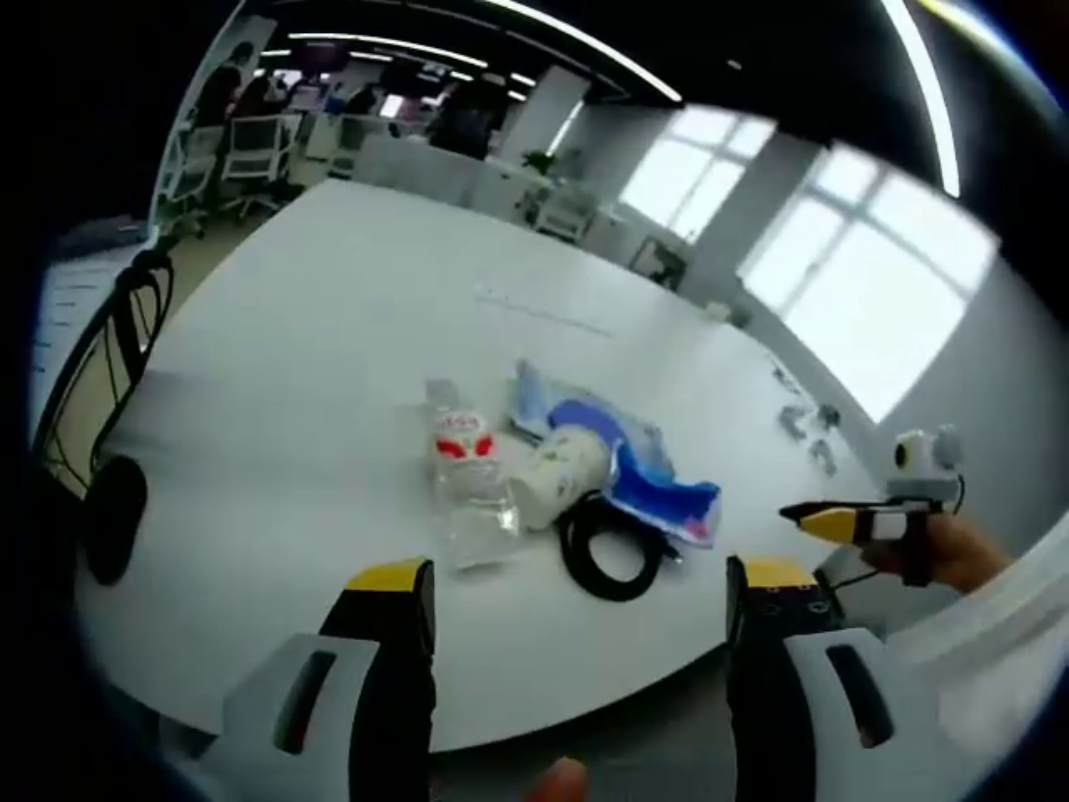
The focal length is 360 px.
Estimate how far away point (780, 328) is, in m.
2.333
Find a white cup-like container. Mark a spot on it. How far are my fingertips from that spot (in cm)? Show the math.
Where the fingertips would meet: pixel (564, 549), depth ≈ 12.4 cm
White cup-like container: pixel (565, 466), depth ≈ 28.7 cm
Forward = object depth - fingertip depth = 28.7 - 12.4 = 16.3 cm
Right of the fingertips ≈ -0.2 cm
Down from the fingertips ≈ -0.6 cm
Total distance = √(forward² + right² + down²) = √(16.3² + (-0.2)² + (-0.6)²) = 16.3 cm
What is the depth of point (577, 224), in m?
3.044
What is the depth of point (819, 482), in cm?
78.8
